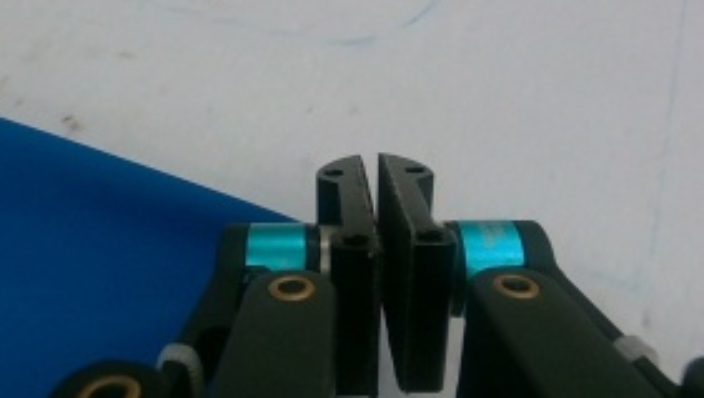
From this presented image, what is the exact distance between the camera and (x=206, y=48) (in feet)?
0.567

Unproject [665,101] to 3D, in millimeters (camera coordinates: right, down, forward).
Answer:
(85, -26, 154)

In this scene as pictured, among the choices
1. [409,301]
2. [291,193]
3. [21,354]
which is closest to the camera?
[409,301]

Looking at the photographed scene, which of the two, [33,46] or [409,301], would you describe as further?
[33,46]

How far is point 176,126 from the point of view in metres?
0.155

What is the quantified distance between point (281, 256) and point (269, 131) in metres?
0.074

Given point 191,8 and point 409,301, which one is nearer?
point 409,301

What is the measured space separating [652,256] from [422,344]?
0.234 ft

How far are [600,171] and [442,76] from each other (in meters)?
0.051

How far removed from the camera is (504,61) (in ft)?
0.539

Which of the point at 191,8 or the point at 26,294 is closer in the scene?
the point at 26,294

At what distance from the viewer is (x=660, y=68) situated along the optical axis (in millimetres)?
161

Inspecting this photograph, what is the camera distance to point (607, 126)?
149 millimetres

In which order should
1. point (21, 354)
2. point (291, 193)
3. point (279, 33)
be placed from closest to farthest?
1. point (21, 354)
2. point (291, 193)
3. point (279, 33)

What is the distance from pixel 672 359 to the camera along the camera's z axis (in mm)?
115

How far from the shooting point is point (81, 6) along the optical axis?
0.188 metres

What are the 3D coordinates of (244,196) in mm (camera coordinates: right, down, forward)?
(-28, -1, 140)

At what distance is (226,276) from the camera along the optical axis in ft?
0.268

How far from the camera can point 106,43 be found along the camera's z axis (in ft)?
0.577

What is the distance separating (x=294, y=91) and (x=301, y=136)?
18mm

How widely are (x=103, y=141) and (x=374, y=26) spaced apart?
9.0cm

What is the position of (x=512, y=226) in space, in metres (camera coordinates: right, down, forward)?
(0.026, 0.004, 0.090)
